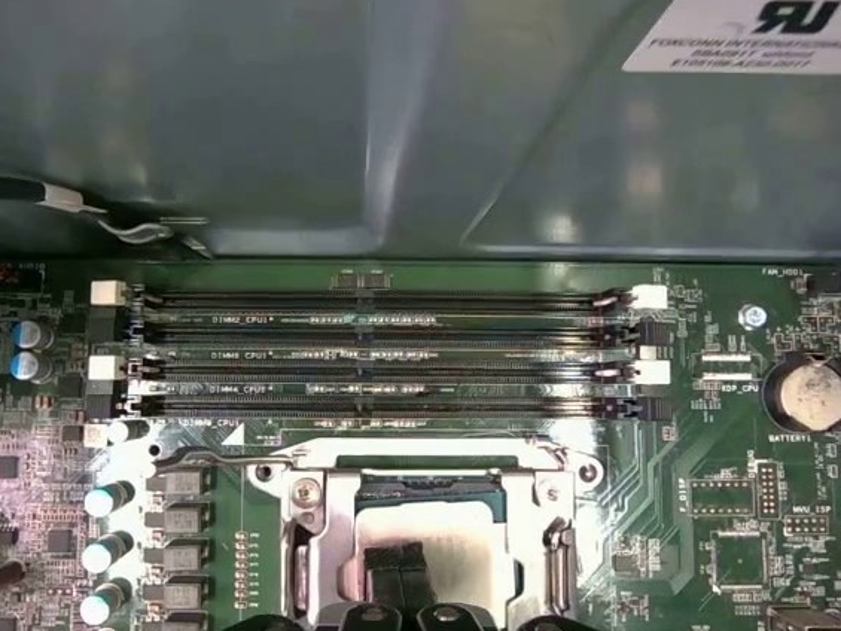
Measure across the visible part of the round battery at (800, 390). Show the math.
Physical size ≈ 2.3 cm
Endpoints: (800, 351), (800, 430)
Size in the image = 430 - 351 = 79 px
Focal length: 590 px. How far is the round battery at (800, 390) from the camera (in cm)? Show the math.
Depth = focal length · physical size / size in the image = 590 · 2.3 / 79 = 17.2 cm
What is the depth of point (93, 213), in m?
0.14
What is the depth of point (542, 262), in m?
0.18
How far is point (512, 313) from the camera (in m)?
0.17
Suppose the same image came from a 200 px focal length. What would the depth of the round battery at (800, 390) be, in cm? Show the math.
Depth = focal length · physical size / size in the image = 200 · 2.3 / 79 = 5.8 cm
